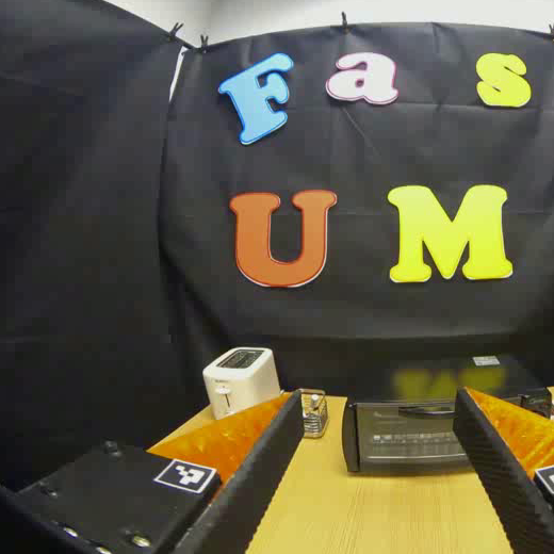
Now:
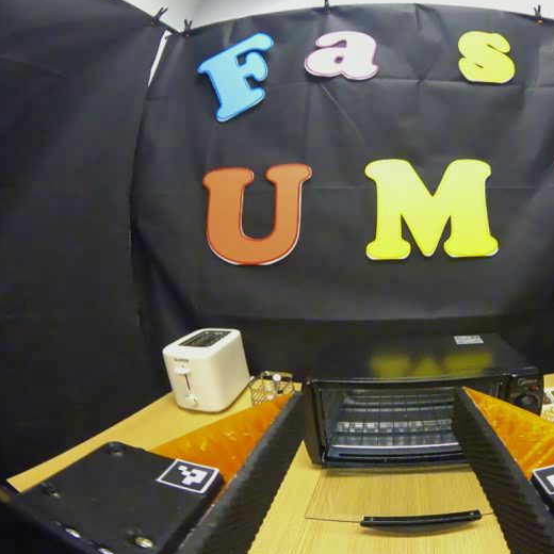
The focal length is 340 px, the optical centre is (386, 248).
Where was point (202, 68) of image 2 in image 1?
[223, 88]
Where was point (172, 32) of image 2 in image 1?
[188, 48]
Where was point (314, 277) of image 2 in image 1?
[341, 298]
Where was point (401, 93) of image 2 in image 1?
[420, 117]
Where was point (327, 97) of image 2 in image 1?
[349, 122]
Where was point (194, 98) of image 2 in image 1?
[216, 119]
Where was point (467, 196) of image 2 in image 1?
[484, 221]
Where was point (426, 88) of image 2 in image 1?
[445, 113]
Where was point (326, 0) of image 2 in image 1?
[344, 18]
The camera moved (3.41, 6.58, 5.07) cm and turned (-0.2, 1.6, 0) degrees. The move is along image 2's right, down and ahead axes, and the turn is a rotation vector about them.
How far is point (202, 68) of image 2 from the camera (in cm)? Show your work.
In image 1: (223, 88)
Lens distortion: too large to triangulate
Depth by eye ≈ 84.1 cm
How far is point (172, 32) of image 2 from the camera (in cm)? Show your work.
In image 1: (188, 48)
Lens distortion: too large to triangulate
Depth by eye ≈ 80.7 cm
